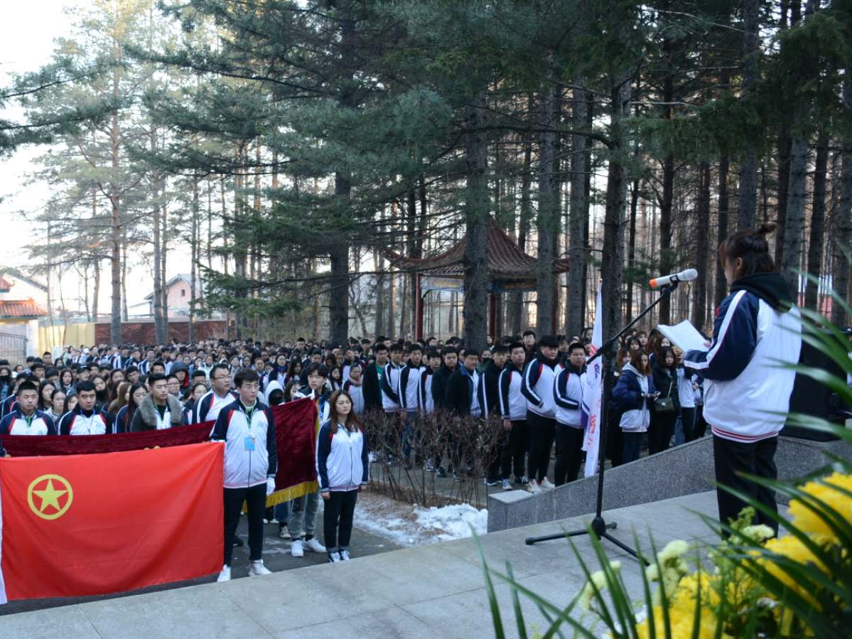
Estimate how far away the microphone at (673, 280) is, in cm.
527.0
